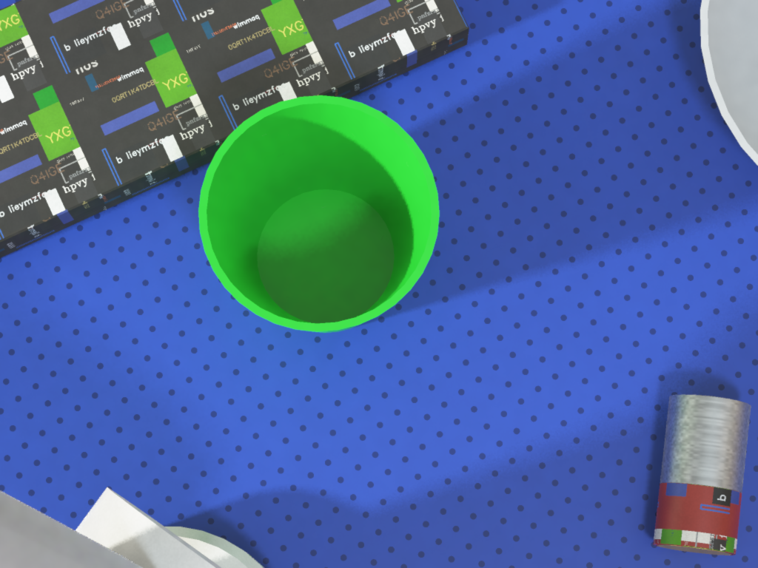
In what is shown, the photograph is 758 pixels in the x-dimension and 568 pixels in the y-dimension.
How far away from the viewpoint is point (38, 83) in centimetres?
90.0

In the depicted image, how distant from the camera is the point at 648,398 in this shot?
0.91 m

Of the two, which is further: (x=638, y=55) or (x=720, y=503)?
(x=638, y=55)

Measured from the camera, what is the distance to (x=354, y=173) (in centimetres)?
89.1

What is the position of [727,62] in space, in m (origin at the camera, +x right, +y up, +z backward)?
(0.143, 0.091, -0.898)

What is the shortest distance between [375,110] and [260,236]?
10.9 cm

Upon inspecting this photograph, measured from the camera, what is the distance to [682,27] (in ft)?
3.06

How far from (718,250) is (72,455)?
282mm

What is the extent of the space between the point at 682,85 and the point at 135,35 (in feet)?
0.76

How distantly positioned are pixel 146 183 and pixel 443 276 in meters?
0.13

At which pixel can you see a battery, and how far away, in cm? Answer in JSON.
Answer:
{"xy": [702, 474], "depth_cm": 86.7}

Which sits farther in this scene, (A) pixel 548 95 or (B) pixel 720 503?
(A) pixel 548 95

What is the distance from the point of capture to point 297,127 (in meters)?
0.85

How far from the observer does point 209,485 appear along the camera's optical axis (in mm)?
900

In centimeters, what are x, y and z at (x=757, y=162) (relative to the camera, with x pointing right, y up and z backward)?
(15.1, 4.8, -87.0)

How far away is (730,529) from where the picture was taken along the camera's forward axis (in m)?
0.87

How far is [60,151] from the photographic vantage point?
896mm
